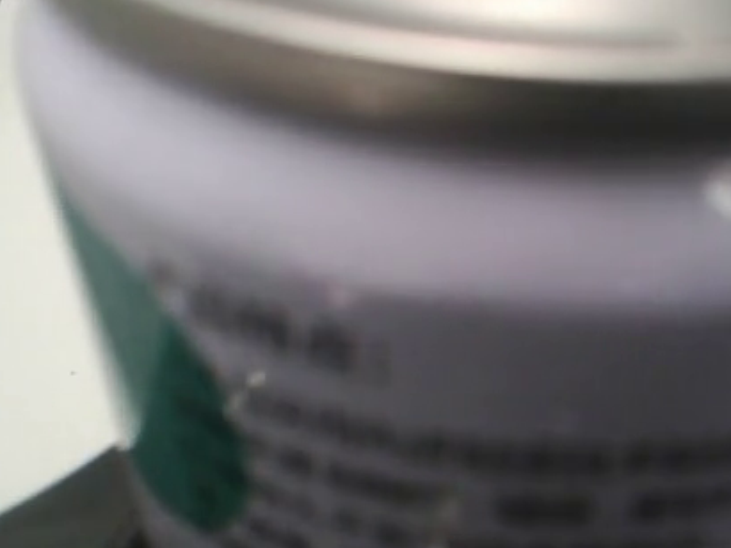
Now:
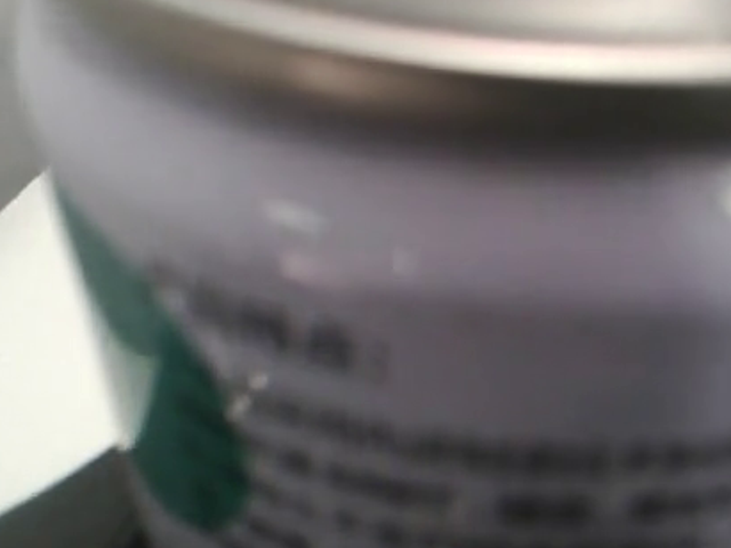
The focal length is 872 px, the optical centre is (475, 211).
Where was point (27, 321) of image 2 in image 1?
[21, 189]
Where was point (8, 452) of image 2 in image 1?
[42, 315]
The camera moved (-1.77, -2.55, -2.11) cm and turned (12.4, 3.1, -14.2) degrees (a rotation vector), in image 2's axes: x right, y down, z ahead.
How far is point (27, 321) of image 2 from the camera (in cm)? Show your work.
Same point in image 1: (21, 189)
Lens distortion: small
Without the rotation = (21, 189) rotated by (-12.4, -3.1, 14.2) degrees = (-46, 258)
Disparity in x = -46 − 27 = -73 px
Pixels from centre = -46 − 475 = -521 px
Depth = (focal length × move right − pixels from centre × move ahead) ÷ disparity = (872 × (-1.77) − (-521) × (-2.11)) ÷ (-73) = (-1543.44 − 1099.31) ÷ (-73) = -2642.75 ÷ (-73) = 36.2 cm
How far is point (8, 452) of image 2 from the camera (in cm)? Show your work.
Same point in image 1: (42, 315)
Lens distortion: small
Without the rotation = (42, 315) rotated by (-12.4, -3.1, 14.2) degrees = (-73, 393)
Disparity in x = -73 − 8 = -81 px
Pixels from centre = -73 − 475 = -548 px
Depth = (focal length × move right − pixels from centre × move ahead) ÷ disparity = (872 × (-1.77) − (-548) × (-2.11)) ÷ (-81) = (-1543.44 − 1156.28) ÷ (-81) = -2699.72 ÷ (-81) = 33.3 cm
